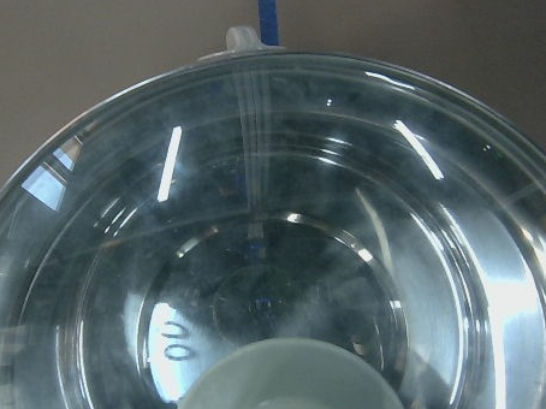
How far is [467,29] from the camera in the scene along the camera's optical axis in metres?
0.32

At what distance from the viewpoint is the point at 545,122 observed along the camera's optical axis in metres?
0.33

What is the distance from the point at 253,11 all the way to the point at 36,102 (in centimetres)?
13.2

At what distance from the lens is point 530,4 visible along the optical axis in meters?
0.32

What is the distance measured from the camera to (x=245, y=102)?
19.8cm

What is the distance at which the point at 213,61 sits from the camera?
0.606 ft

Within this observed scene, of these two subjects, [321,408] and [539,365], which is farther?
[539,365]

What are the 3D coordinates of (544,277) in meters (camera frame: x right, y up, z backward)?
(0.096, -0.026, -0.202)

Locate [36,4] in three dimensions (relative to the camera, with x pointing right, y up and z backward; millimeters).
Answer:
(-133, 113, -308)

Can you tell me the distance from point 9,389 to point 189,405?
0.272 feet

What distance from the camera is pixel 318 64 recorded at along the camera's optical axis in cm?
18.7

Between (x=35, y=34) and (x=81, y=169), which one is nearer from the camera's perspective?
(x=81, y=169)

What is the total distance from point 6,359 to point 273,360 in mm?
102

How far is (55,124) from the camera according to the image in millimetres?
309

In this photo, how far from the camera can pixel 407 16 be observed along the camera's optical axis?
0.32m

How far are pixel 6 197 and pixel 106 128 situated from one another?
1.57 inches

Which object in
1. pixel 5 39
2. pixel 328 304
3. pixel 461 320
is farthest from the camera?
pixel 5 39

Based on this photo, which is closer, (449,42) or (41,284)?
(41,284)

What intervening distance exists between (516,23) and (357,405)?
0.26 m

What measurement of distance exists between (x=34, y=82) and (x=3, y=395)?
18.6 cm

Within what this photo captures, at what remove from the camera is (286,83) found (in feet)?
0.63

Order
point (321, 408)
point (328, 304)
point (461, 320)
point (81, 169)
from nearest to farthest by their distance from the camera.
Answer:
point (321, 408) → point (81, 169) → point (461, 320) → point (328, 304)

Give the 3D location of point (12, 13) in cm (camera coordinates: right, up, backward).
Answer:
(-14.6, 10.7, -30.7)
